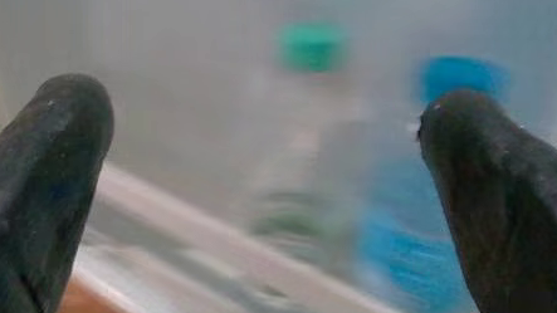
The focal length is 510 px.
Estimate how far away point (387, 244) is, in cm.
23.3
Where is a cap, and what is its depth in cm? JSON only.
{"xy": [311, 47], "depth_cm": 24.3}
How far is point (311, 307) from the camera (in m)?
0.26
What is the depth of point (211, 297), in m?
0.32
